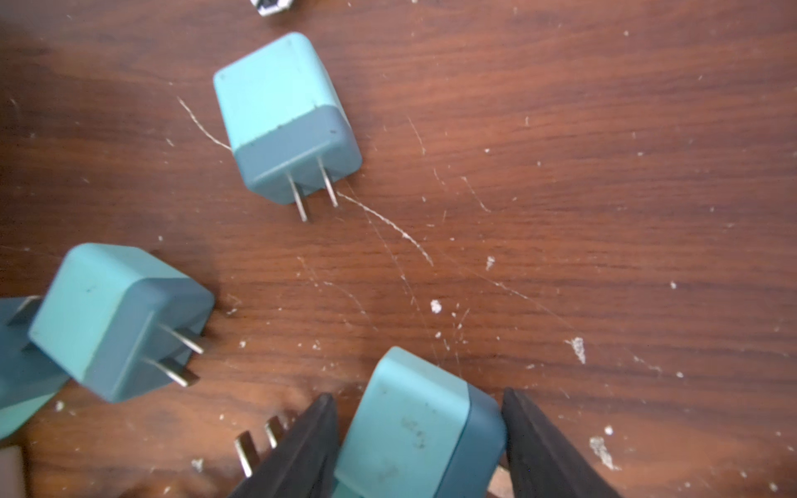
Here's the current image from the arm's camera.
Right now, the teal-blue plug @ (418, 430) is 0.6 inches from the gripper tips.
